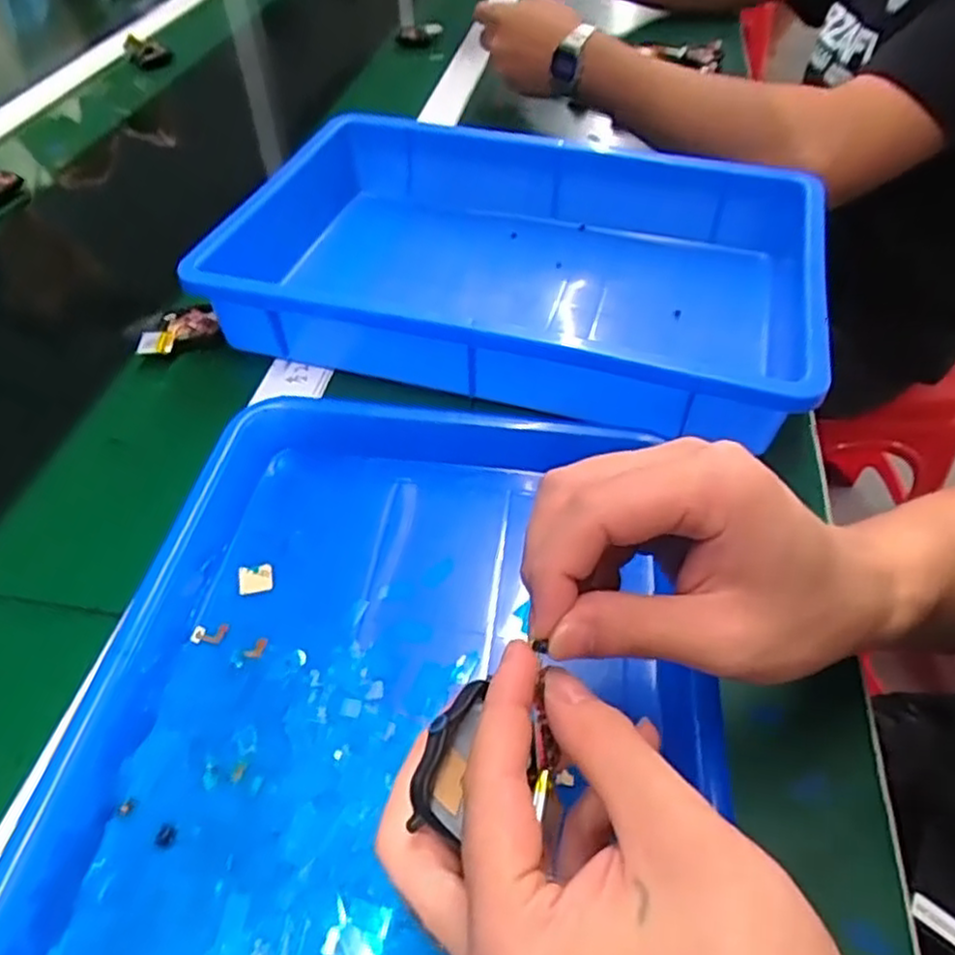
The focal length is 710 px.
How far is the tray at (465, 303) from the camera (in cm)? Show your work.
Edge pixels: (177, 267), (830, 357)
Real span ≈ 45.1 cm
Span in pixels = √((830 - 177)² + (357 - 267)²) = 659 px
Distance from the camera = focal length · real span / span in pixels = 710 · 45.1 / 659 = 48.6 cm
